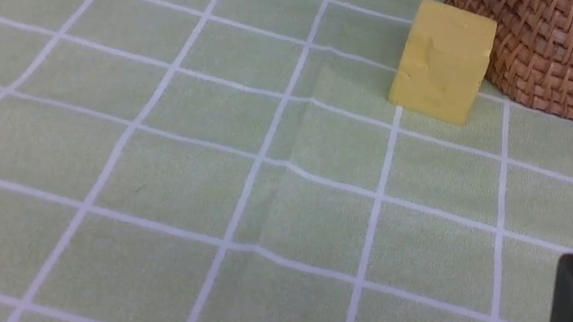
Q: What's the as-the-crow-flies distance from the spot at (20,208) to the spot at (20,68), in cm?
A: 6.8 cm
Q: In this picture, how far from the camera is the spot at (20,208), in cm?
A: 24.8 cm
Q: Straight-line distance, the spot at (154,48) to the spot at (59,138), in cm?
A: 6.1 cm
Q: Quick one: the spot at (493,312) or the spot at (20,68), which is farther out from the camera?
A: The spot at (20,68)
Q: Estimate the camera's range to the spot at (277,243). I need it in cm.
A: 25.1 cm
